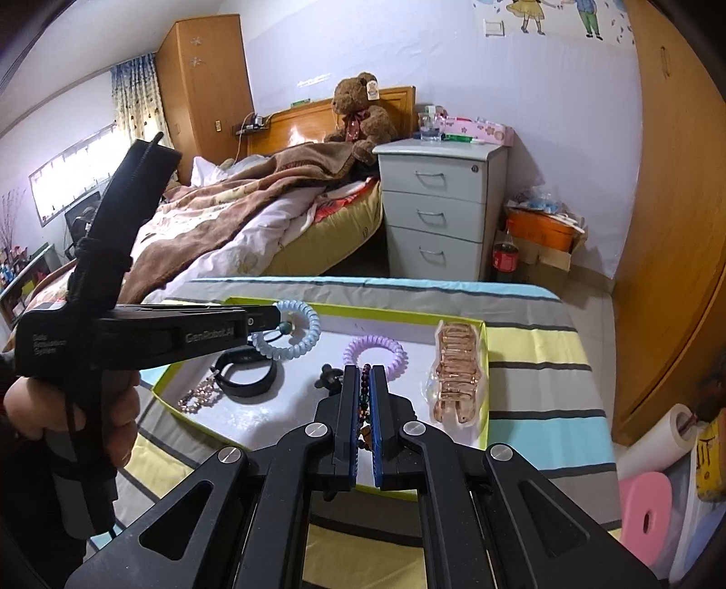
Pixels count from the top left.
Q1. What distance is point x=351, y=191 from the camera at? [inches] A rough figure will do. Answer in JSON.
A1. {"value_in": 38}

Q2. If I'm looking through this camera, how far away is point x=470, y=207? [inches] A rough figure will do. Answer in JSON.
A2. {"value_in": 32}

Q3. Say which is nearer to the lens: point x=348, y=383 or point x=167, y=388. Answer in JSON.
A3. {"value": "point x=348, y=383"}

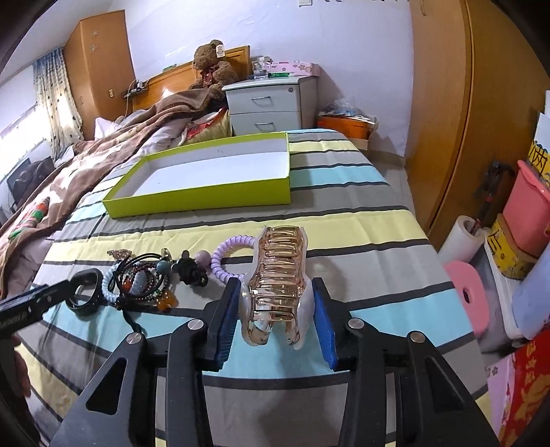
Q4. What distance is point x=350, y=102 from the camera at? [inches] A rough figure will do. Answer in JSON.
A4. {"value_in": 43}

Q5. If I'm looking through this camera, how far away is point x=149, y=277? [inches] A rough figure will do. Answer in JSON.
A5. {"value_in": 7}

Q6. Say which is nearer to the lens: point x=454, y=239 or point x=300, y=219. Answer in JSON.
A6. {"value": "point x=300, y=219"}

